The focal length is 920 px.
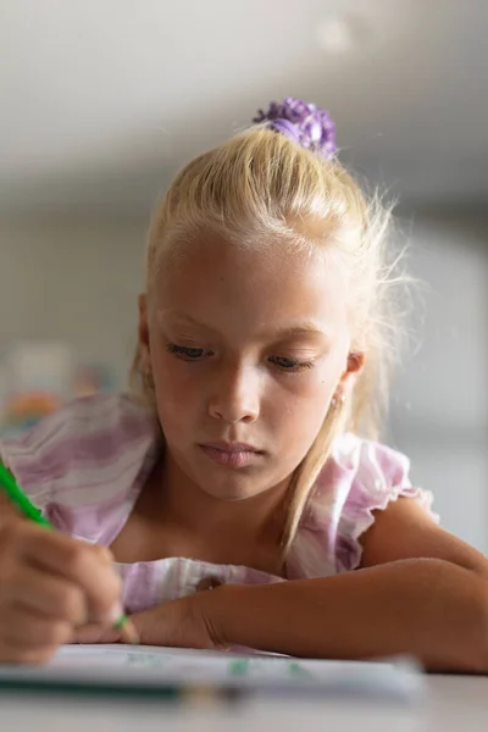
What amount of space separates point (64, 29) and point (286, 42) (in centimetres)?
27

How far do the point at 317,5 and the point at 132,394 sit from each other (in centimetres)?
51

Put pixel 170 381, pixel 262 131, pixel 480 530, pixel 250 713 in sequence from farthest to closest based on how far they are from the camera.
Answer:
1. pixel 480 530
2. pixel 262 131
3. pixel 170 381
4. pixel 250 713

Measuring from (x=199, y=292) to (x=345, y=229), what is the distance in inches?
6.0

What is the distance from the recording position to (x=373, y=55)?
3.82ft

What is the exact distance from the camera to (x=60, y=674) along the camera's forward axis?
0.37 meters

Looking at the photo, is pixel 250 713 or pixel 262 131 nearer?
pixel 250 713

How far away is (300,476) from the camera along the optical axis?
2.37 ft

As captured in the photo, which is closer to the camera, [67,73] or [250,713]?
[250,713]

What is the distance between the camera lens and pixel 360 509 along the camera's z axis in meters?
0.71

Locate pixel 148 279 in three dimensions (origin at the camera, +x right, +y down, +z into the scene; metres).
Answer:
(-0.07, -0.07, 0.72)

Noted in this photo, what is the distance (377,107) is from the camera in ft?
4.32

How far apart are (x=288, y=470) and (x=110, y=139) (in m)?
0.94

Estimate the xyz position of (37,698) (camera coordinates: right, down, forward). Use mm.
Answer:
(-79, 127, 352)

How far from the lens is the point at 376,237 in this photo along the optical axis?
77 cm

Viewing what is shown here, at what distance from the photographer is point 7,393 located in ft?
6.14

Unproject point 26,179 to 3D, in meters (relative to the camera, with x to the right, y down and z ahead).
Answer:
(-0.40, -0.34, 1.69)

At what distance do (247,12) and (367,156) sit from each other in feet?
1.59

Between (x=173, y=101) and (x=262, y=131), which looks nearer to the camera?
(x=262, y=131)

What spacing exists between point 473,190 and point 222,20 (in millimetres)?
697

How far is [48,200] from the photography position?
5.94ft

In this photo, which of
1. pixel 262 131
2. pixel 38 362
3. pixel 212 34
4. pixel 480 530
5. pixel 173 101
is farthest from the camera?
pixel 38 362

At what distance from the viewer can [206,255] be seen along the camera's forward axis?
0.63m
